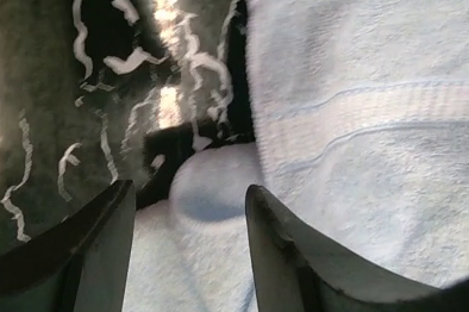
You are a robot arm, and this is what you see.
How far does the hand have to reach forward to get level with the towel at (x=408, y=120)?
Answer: 7.3 centimeters forward.
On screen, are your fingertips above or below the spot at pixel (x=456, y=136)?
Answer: In the image, the fingertips are below the spot at pixel (x=456, y=136).
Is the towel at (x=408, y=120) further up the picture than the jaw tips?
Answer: Yes.
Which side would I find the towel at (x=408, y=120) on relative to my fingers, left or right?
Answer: Hmm, right.
